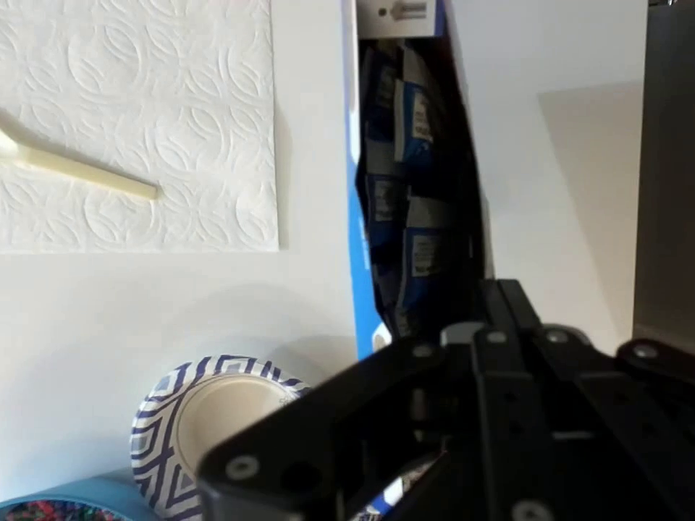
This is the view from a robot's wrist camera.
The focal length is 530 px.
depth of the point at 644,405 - 0.090m
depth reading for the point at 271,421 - 0.098m
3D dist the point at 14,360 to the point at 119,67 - 0.232m
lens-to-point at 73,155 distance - 0.394m
